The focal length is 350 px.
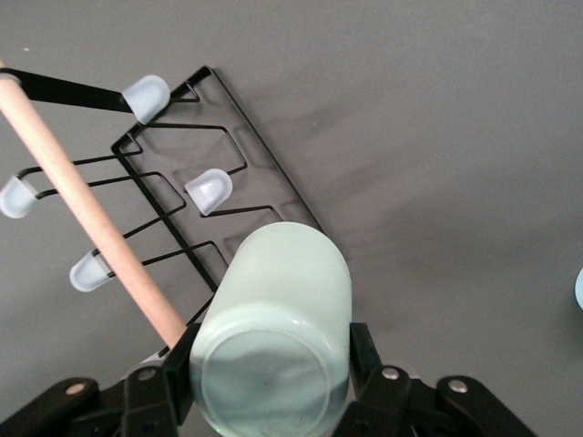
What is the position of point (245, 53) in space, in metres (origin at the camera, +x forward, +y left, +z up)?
(0.326, 0.045, 0.155)

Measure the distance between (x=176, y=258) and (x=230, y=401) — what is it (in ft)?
0.906

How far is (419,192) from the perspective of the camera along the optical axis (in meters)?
0.332

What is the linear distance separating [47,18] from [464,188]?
433mm

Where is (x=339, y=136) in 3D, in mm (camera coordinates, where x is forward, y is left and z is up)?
(331, -43, 79)

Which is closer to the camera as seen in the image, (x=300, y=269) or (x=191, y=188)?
(x=300, y=269)

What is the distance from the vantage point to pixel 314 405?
0.116m

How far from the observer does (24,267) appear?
401 millimetres

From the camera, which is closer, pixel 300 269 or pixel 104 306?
pixel 300 269

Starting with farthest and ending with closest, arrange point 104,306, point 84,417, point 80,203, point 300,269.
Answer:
1. point 104,306
2. point 80,203
3. point 300,269
4. point 84,417

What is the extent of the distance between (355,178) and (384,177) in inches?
1.07

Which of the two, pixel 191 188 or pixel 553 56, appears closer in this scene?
pixel 191 188

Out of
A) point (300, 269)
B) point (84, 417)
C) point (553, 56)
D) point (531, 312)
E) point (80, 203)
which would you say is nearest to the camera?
point (84, 417)

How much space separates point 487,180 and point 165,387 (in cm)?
31.8

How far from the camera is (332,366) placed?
0.113 meters

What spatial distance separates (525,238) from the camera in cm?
32.8

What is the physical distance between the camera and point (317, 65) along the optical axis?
0.321 m

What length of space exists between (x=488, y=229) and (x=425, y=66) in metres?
0.161

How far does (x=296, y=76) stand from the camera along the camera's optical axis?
32.5cm

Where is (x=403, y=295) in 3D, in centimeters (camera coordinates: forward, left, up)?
(35.3, -11.0, -7.6)

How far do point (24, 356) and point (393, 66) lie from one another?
528 mm

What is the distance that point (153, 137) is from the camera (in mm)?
352

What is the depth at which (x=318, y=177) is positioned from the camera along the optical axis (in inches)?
13.41
